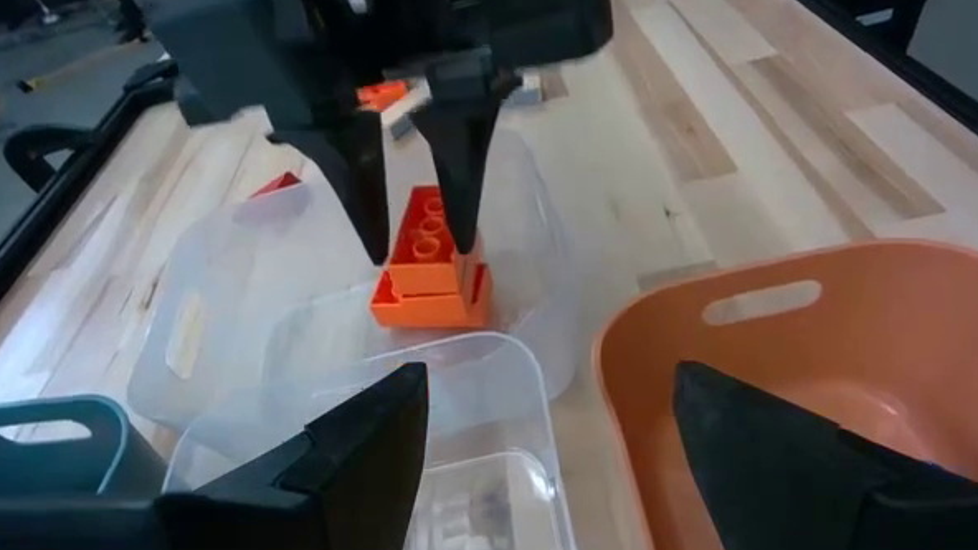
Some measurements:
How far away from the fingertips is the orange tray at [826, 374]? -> It's 18 cm.
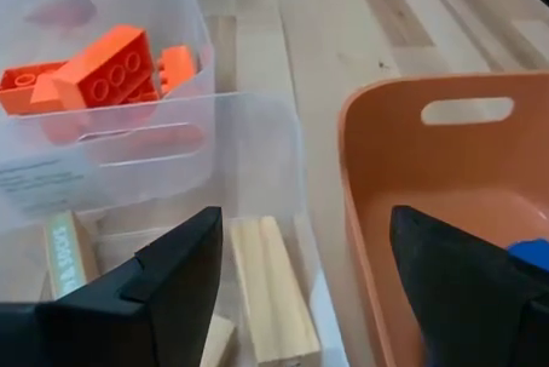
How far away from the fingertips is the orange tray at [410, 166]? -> It's 12 cm.
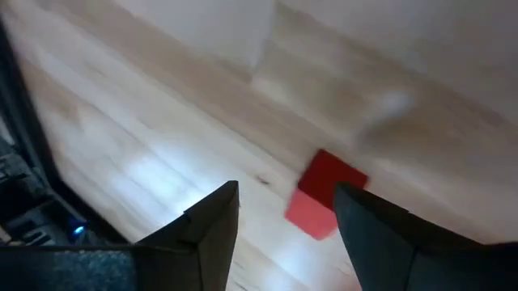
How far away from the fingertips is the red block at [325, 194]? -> It's 3 cm.
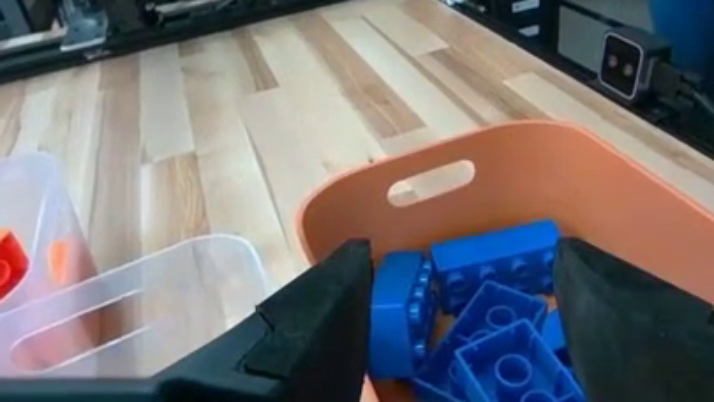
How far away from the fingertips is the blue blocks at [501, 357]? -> It's 12 cm.
